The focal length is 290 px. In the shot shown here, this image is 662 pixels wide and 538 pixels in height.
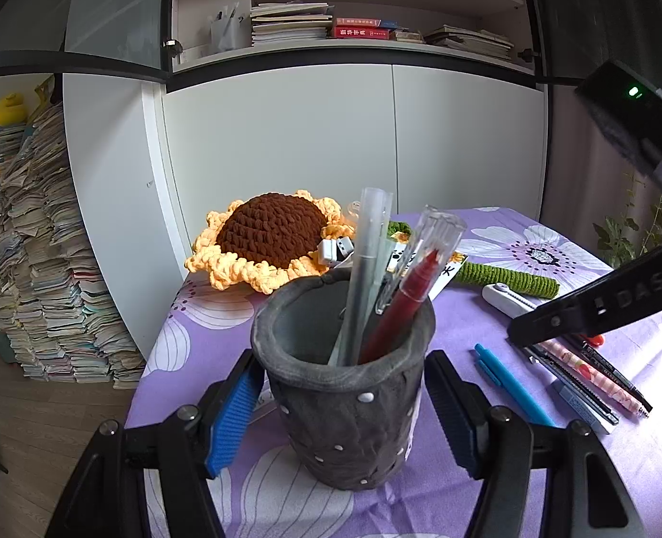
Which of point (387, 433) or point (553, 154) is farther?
point (553, 154)

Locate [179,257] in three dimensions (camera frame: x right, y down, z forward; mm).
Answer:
(-350, -30, 611)

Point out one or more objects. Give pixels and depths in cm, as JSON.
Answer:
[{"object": "grey pen", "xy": [363, 273], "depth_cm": 11.2}, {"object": "pen holder", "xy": [346, 398], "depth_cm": 8.2}]

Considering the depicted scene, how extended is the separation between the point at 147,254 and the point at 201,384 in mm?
504

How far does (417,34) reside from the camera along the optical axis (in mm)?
564

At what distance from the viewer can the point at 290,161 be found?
1.994 feet

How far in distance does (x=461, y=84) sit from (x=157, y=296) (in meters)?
0.907

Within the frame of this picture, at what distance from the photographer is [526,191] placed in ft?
2.438

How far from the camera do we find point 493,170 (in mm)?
694

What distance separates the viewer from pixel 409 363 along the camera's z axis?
8.4 cm

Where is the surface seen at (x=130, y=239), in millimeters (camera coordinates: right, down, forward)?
(-452, -70, 547)

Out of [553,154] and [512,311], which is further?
[553,154]

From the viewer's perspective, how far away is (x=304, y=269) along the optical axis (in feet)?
0.927

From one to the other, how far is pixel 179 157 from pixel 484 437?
26.94 inches

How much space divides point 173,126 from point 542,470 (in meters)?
0.755

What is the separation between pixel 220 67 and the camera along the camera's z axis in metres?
0.499

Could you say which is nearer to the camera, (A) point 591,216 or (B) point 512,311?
(B) point 512,311

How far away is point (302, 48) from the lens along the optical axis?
19.99 inches
